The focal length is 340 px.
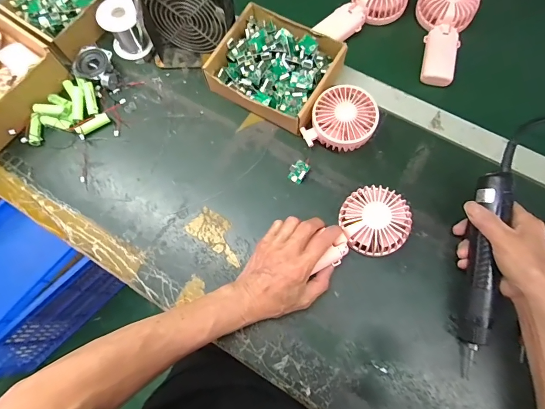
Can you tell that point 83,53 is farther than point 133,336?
Yes

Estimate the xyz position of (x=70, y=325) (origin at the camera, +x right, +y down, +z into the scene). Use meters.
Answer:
(-0.596, 0.357, 1.017)

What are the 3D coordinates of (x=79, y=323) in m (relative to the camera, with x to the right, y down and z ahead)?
(-0.583, 0.359, 1.040)

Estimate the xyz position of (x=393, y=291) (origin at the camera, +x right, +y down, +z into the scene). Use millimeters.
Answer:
(156, 113, 446)

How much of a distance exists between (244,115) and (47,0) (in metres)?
0.374

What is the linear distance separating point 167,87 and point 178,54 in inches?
2.35

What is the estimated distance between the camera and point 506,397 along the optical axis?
15.21 inches

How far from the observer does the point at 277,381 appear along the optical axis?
416 mm

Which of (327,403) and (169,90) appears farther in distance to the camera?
(169,90)

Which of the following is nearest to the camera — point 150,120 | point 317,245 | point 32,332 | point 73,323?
point 317,245

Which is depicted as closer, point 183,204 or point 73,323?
point 183,204

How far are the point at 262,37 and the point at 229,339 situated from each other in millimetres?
416

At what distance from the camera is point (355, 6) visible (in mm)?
542

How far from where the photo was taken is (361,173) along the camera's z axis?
0.493m

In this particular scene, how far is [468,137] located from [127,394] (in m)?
0.518

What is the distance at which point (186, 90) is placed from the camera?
531 mm

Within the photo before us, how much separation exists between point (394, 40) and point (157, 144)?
0.491 meters

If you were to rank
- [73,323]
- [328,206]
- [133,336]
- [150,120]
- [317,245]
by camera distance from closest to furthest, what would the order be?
[133,336] → [317,245] → [328,206] → [150,120] → [73,323]

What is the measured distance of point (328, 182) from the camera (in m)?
0.482

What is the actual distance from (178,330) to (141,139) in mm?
294

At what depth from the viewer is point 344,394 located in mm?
407

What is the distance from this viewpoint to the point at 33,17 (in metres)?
0.548

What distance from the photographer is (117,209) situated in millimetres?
483
